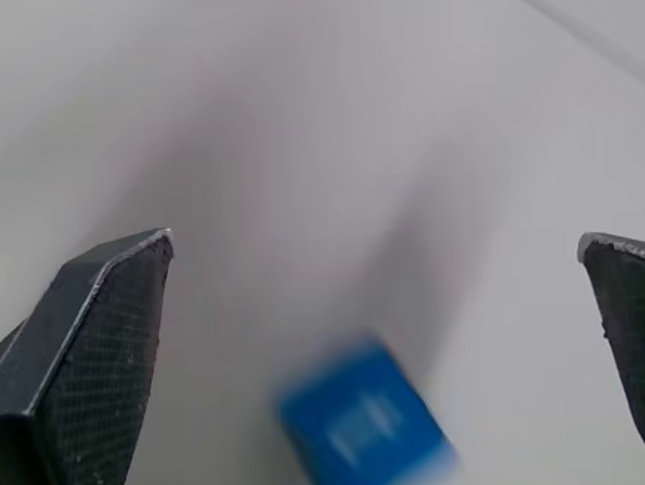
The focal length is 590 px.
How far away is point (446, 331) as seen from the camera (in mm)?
154

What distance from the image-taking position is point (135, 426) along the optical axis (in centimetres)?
8.1

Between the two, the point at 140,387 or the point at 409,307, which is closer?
the point at 140,387

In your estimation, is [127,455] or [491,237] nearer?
[127,455]

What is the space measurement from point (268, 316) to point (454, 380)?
48mm

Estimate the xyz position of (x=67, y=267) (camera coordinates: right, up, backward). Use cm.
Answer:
(-3.3, -0.3, -7.4)

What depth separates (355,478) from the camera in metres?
0.121

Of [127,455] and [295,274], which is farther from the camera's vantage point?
[295,274]

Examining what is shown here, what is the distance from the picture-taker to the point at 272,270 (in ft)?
0.484

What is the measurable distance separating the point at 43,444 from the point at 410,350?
10.4cm

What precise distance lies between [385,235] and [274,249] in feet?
0.107

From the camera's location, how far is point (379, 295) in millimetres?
154

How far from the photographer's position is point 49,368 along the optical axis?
0.060 m

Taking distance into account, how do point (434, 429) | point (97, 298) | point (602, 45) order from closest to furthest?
1. point (97, 298)
2. point (434, 429)
3. point (602, 45)

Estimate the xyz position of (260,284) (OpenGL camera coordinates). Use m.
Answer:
(-0.015, -0.010, -0.145)

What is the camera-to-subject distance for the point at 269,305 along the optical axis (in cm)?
14.3

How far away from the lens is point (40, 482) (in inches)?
2.35

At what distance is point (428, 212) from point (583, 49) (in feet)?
0.360

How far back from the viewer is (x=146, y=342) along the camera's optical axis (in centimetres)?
8.6

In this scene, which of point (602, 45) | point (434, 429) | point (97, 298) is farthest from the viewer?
point (602, 45)

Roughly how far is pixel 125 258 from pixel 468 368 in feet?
0.323

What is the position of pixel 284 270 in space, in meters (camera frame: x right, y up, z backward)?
(-0.010, -0.007, -0.149)
